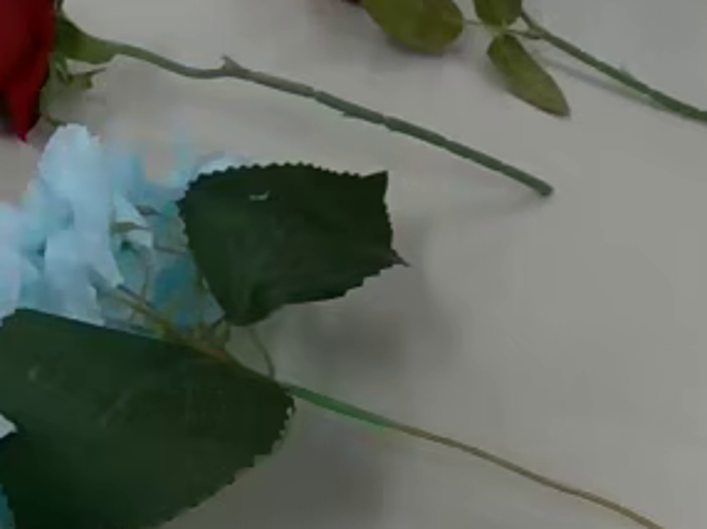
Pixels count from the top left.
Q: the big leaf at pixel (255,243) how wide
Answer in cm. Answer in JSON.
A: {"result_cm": 7.5}
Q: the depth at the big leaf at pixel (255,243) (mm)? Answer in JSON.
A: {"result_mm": 346}
